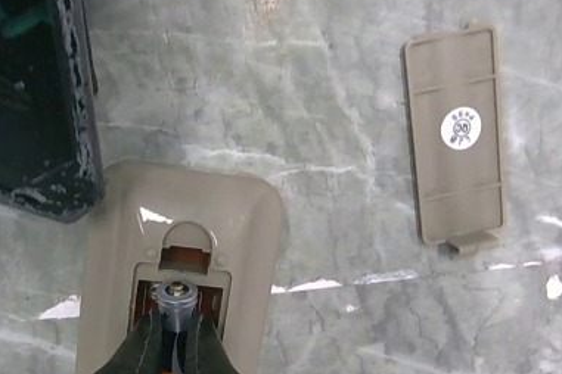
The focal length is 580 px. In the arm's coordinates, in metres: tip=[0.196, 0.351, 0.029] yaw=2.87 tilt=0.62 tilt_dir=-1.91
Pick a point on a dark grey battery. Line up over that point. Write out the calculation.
Dark grey battery: pixel (177, 298)
Going straight down, the gripper lands at: (175, 329)
Error right in the image ≈ 0.000 m
Error up in the image ≈ 0.009 m
Image right, in the arm's axes = (cos(yaw), sin(yaw)) = (cos(2.87), sin(2.87)) = (-0.963, 0.268)
Image up, in the arm's axes = (-sin(yaw), cos(yaw)) = (-0.268, -0.963)
Move = error right × image right + error up × image up = 0.000 × (-0.963, 0.268) + 0.009 × (-0.268, -0.963) = (-0.002, -0.009) m
Goal = tip + move = (0.196, 0.351) + (-0.002, -0.009) = (0.194, 0.342) m
Distance to move = √((-0.002)² + (-0.009)²) = 0.009 m
Already lined up (within 0.02 m)? 0.009 < 0.02, so yes
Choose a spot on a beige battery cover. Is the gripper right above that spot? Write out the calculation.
Beige battery cover: pixel (453, 92)
Going straight down, the gripper lands at: (175, 329)
Error right in the image ≈ 0.074 m
Error up in the image ≈ 0.059 m
Image right, in the arm's axes = (cos(yaw), sin(yaw)) = (cos(2.87), sin(2.87)) = (-0.963, 0.268)
Image up, in the arm's axes = (-sin(yaw), cos(yaw)) = (-0.268, -0.963)
Move = error right × image right + error up × image up = 0.074 × (-0.963, 0.268) + 0.059 × (-0.268, -0.963) = (-0.087, -0.037) m
Goal = tip + move = (0.196, 0.351) + (-0.087, -0.037) = (0.109, 0.314) m
Distance to move = √((-0.087)² + (-0.037)²) = 0.095 m
Lined up (within 0.02 m)? 0.095 ≥ 0.02, so no
